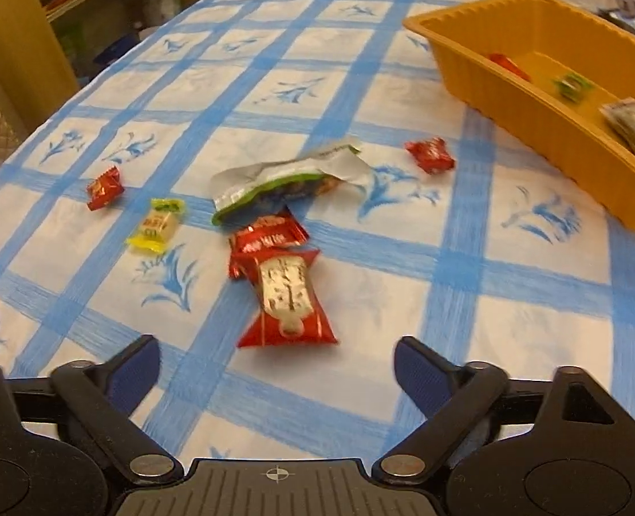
Give the 3D distance separating the spot at pixel [60, 31] and the spot at pixel [359, 330]. [centimeters]
142.4 centimeters
Give the 3D distance separating the spot at pixel [626, 256] and the spot at pixel [8, 99]. [centimeters]
145.2 centimeters
Give the 3D distance separating the spot at pixel [188, 153] and the spot at pixel [504, 323]. [centimeters]
28.5 centimeters
How far is the spot at pixel [64, 387] from where the picture was taken in centimeters?
7.5 centimeters
